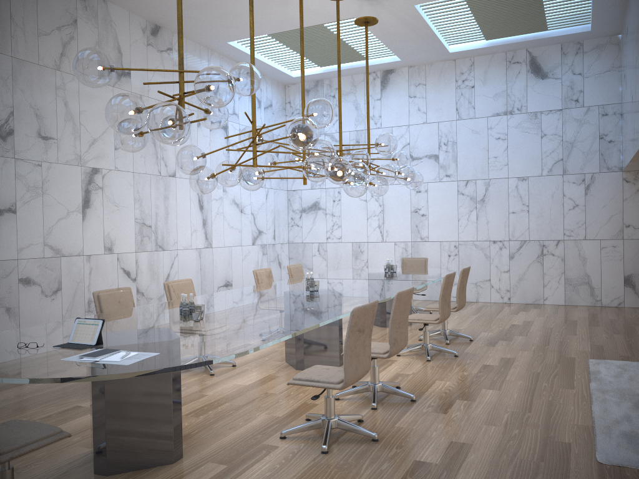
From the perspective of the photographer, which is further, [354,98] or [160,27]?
[354,98]

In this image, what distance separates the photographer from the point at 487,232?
36.8ft

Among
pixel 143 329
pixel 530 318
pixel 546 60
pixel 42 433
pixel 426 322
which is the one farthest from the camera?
pixel 546 60

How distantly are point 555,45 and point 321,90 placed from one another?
495 centimetres

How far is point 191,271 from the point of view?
32.5 ft

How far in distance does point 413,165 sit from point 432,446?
28.2 ft

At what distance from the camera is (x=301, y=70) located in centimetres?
620

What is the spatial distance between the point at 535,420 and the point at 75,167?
21.4 ft

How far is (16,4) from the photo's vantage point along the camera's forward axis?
6.88 metres

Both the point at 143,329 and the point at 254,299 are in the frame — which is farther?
the point at 254,299

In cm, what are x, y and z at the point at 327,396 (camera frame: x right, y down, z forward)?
(6, 117, 413)

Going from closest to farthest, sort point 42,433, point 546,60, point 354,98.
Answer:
1. point 42,433
2. point 546,60
3. point 354,98

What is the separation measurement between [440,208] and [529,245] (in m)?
1.90

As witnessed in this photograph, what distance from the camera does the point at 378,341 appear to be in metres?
7.55

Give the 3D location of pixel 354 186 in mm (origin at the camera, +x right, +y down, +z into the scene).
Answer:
(371, -561, 5816)

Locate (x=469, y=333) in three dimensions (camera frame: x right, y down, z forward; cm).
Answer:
(217, 136, 799)

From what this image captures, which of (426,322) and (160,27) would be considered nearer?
(426,322)

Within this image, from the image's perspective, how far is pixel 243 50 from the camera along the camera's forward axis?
10.6 m

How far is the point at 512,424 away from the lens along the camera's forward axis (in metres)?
4.27

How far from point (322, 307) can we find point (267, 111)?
27.1 ft

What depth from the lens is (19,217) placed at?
687 cm

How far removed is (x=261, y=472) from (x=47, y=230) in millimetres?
5156

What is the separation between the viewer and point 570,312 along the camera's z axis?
32.0 feet
